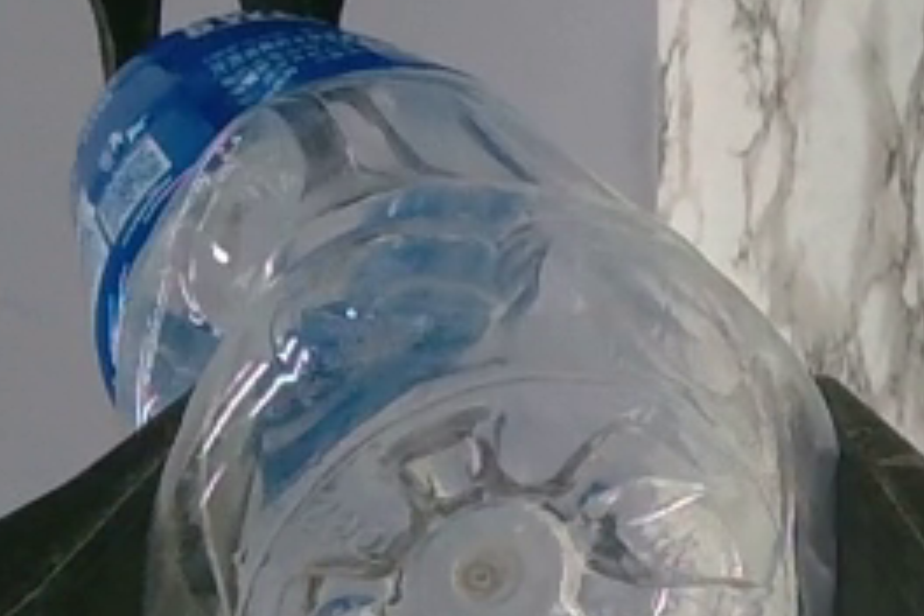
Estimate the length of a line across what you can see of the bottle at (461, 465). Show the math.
Physical size ≈ 6.0 cm
Opposite edges: (156, 510), (824, 412)
Apparent size = √((824 − 156)² + (510 − 412)²) = 675 px
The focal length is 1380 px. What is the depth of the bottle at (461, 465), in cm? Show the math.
Distance = focal length × physical size / apparent size = 1380 × 6.0 / 675 = 12.3 cm
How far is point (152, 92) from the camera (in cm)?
19.7
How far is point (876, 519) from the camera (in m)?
0.102
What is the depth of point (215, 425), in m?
0.123
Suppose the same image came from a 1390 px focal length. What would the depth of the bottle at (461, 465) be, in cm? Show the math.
Distance = focal length × physical size / apparent size = 1390 × 6.0 / 675 = 12.4 cm
